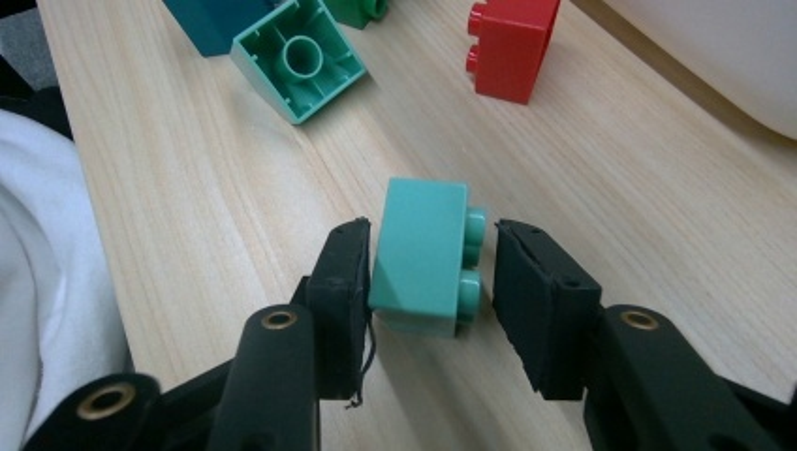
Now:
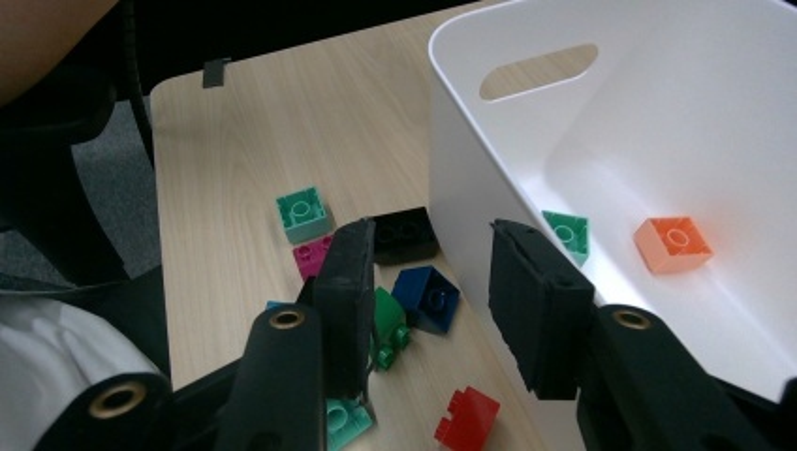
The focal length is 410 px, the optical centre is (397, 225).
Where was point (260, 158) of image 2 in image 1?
out of view
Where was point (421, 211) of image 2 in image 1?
out of view
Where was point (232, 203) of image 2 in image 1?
out of view
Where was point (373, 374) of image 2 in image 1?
[359, 35]
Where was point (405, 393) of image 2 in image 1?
[411, 45]
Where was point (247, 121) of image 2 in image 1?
out of view
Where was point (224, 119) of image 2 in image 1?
out of view
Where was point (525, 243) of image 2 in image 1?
on the gripper
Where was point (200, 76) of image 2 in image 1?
out of view
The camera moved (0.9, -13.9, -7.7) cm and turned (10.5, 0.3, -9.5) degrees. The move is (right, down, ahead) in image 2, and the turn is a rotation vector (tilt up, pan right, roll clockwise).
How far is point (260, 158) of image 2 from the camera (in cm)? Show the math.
Same point in image 1: out of view, so can't triangulate
Estimated depth: about 35.9 cm
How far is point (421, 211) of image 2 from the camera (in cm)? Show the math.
Same point in image 1: out of view, so can't triangulate
Estimated depth: about 29.1 cm
